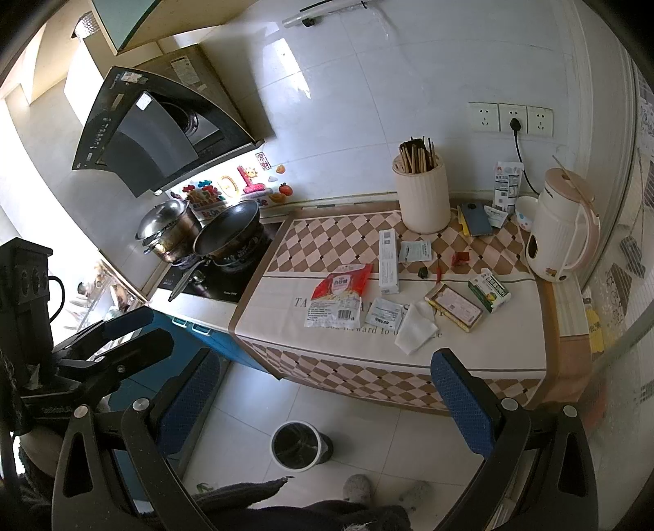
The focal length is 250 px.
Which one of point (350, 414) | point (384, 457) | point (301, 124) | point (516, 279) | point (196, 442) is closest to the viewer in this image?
point (516, 279)

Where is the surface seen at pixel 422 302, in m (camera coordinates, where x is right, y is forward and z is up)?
(0.215, 0.532, -0.062)

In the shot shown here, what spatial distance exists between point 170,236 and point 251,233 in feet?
1.35

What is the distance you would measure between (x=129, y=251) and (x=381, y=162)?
1191 millimetres

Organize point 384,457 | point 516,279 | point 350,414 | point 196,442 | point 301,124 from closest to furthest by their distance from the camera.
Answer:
point 516,279 < point 301,124 < point 384,457 < point 350,414 < point 196,442

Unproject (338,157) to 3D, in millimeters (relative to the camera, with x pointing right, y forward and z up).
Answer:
(40, 729, 364)

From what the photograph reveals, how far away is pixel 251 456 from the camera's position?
3.642 feet

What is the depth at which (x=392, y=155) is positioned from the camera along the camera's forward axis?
2.154ft

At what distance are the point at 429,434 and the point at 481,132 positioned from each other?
116.5 cm

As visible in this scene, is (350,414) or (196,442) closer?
(350,414)

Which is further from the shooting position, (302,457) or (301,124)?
(302,457)

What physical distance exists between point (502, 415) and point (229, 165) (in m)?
1.06

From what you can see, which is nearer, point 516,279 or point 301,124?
point 516,279

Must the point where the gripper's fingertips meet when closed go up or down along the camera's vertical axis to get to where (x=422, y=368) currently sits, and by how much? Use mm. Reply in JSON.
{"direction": "down", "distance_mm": 146}

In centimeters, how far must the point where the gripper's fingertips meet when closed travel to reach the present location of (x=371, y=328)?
43.7

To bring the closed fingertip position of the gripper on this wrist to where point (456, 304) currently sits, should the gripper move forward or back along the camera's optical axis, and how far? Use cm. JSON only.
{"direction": "forward", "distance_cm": 35.9}

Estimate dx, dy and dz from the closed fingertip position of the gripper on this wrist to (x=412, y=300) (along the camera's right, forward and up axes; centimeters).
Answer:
(19.5, 41.7, -2.2)

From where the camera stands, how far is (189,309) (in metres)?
0.85

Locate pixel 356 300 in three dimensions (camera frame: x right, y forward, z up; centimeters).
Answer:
(7.4, 61.1, -6.3)

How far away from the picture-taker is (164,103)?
1.697ft

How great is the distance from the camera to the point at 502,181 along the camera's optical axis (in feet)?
1.58

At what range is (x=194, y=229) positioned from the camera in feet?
3.35

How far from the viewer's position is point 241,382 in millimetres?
1454

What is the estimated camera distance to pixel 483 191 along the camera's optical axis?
2.011 feet

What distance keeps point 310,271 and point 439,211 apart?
1.307 feet

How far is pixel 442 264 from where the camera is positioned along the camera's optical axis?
1.871 feet

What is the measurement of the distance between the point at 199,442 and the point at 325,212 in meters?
1.61
